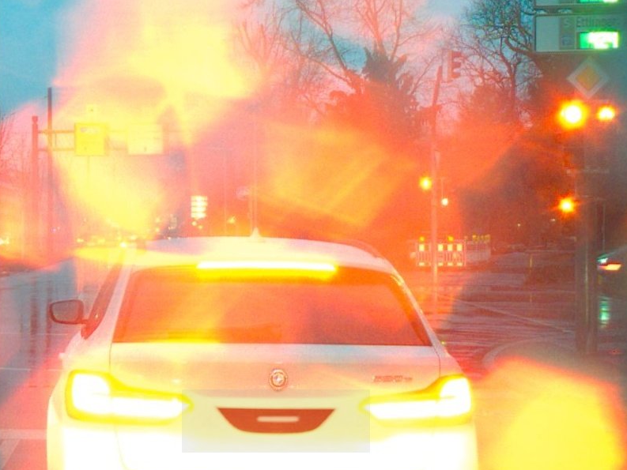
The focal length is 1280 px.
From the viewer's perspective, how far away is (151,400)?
4842 mm

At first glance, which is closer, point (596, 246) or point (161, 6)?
point (596, 246)

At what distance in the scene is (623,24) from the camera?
16.7 m

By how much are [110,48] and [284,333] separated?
6481 centimetres

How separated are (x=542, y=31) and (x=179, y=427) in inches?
506

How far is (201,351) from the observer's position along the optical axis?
488 centimetres

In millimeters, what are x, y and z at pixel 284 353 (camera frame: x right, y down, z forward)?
(-114, 432, 4906)

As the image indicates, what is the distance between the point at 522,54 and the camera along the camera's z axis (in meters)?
16.9

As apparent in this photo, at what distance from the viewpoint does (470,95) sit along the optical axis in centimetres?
1703

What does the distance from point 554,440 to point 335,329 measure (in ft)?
2.98

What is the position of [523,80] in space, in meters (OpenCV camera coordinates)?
(2.70, -1.91, 16.89)

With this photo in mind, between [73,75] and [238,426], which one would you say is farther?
[73,75]

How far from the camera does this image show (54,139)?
67.9 m

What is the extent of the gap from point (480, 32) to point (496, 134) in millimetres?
1284

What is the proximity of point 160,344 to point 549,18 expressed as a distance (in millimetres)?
12813

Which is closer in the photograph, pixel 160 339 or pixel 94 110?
pixel 160 339

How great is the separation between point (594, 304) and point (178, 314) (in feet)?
5.16

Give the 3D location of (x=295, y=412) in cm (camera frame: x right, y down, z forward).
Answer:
(-7, 64, 486)

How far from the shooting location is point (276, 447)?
4.86 metres

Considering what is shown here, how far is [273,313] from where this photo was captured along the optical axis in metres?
4.93

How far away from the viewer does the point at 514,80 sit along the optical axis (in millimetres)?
16919
